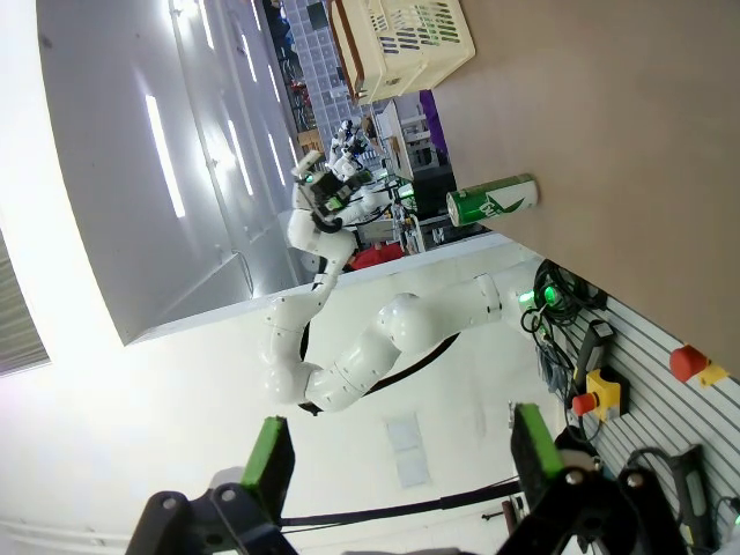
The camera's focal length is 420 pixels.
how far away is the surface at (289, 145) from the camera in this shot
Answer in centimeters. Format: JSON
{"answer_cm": 620.8}

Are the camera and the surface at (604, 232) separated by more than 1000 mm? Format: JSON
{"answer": false}

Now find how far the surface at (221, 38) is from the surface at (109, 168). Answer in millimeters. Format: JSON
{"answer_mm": 2909}

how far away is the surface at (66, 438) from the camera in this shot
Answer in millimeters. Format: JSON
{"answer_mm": 2115}

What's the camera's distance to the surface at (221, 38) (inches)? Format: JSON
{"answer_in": 158.7}

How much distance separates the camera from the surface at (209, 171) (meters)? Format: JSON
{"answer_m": 3.572}

